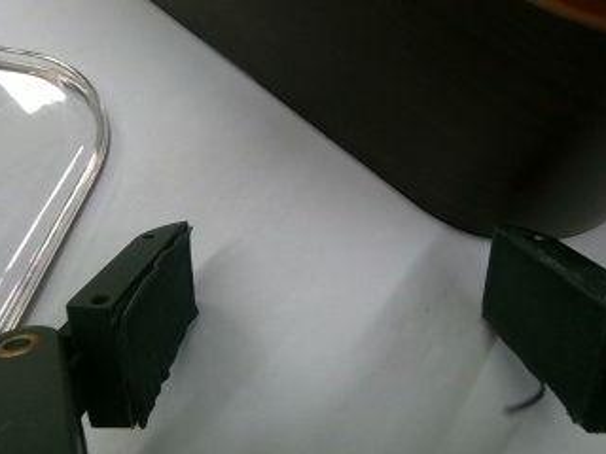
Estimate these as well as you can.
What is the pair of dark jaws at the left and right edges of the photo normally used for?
They are normally used for gripping and holding objects.
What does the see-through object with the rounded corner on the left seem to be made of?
It seems to be made of clear plastic or glass.
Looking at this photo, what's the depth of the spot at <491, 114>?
The depth is 0.081 metres.
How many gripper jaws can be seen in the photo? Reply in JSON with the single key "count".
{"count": 2}
